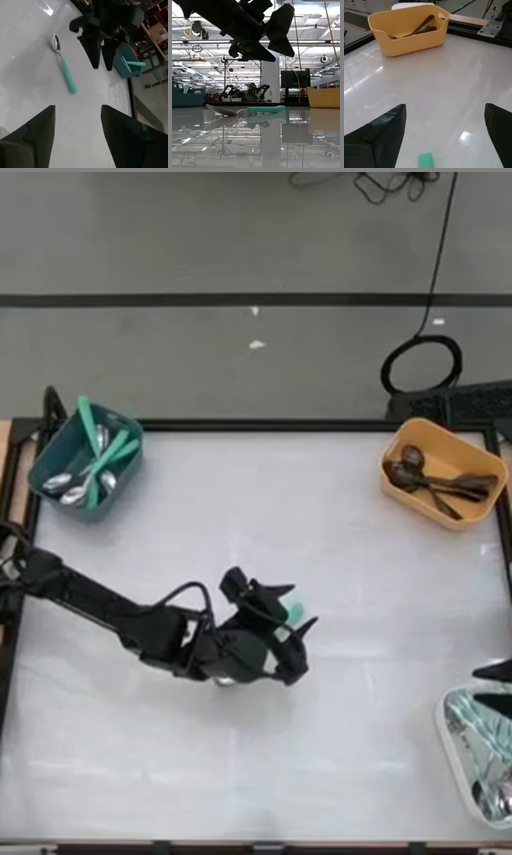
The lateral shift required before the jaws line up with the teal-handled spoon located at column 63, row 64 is 1 centimeter to the left.
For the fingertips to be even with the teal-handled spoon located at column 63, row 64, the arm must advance 34 centimeters.
